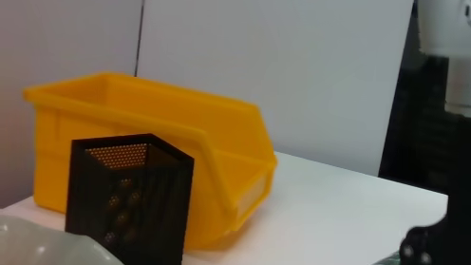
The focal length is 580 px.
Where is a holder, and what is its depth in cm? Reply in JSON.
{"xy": [129, 212], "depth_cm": 43.0}
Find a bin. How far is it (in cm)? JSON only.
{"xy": [161, 132], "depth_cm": 50.8}
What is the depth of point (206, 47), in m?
0.881
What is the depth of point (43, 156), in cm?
55.4
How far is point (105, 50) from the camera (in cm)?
80.2
